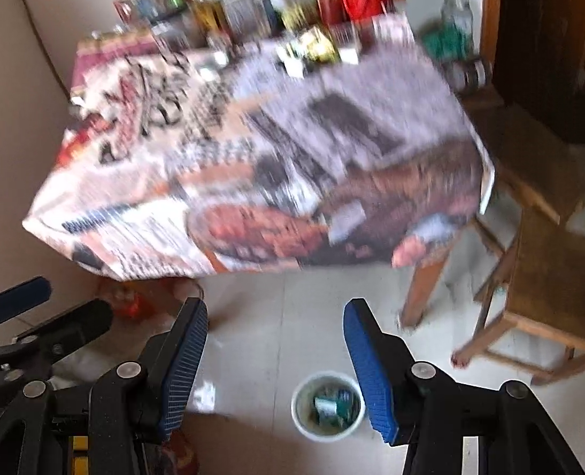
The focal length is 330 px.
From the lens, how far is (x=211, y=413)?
90.9cm

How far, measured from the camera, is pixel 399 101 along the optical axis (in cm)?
42.3

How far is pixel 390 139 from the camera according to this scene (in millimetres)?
384

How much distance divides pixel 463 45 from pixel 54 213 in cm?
104.0

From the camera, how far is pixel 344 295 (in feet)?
3.441

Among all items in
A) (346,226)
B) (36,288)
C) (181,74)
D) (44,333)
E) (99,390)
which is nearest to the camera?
(99,390)

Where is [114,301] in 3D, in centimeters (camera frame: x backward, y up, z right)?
(-99.6, -22.5, -60.7)

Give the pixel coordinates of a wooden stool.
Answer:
(566, 295)

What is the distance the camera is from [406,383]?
76mm

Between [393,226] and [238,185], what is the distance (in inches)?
8.14

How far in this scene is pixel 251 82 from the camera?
1.741ft

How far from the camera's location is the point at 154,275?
599mm

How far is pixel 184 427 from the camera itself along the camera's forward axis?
35.19 inches

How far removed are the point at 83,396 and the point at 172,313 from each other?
899 mm

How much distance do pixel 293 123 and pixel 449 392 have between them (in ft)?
1.382

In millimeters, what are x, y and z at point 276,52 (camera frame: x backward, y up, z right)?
(-584, 371, -28)

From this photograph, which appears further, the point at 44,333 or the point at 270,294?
the point at 270,294

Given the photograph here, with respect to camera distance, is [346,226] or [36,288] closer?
[36,288]
